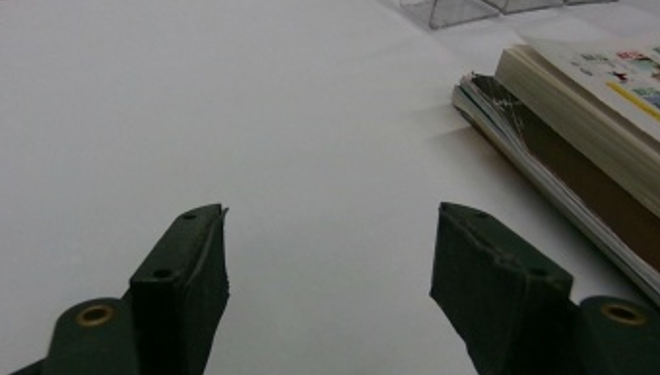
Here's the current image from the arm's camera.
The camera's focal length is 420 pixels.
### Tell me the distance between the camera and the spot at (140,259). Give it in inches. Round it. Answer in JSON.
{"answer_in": 7}

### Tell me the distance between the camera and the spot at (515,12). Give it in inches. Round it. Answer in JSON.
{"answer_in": 16}

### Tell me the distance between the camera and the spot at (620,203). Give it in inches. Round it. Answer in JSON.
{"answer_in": 8}

